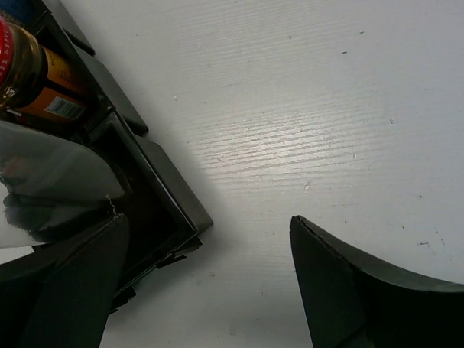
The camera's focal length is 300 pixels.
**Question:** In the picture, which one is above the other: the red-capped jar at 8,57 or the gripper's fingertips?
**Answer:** the red-capped jar at 8,57

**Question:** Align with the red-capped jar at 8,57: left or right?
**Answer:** left

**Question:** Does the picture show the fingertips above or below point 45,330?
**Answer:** above

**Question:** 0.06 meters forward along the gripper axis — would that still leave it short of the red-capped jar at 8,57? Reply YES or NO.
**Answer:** YES

